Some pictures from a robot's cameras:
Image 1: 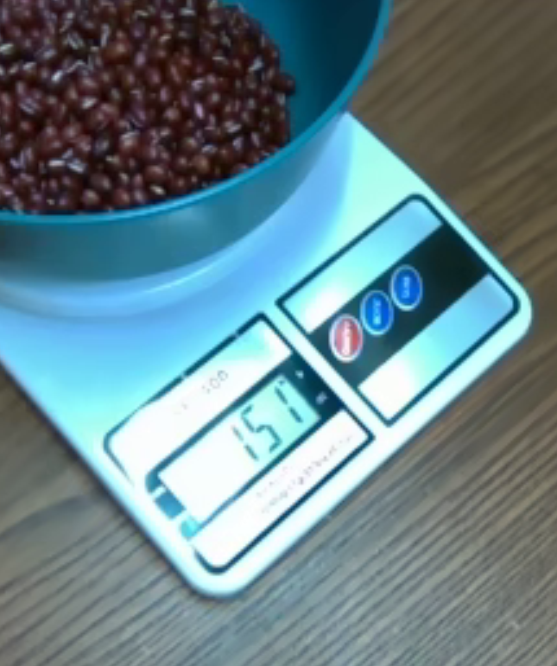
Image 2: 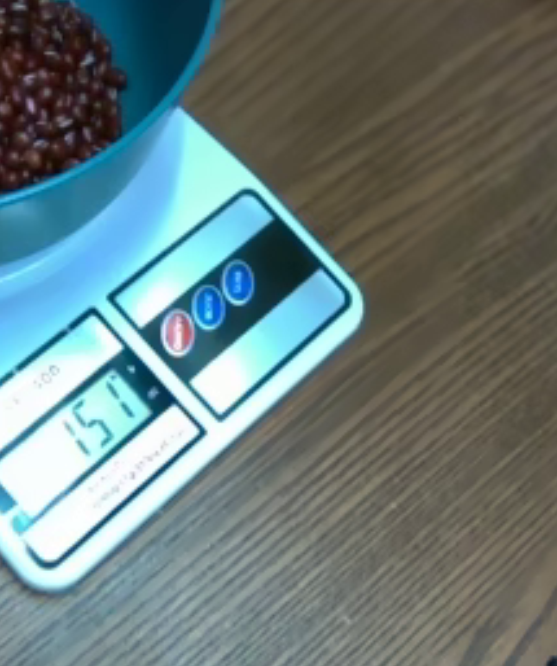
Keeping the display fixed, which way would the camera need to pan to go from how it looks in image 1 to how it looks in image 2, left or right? right
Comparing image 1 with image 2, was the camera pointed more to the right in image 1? no
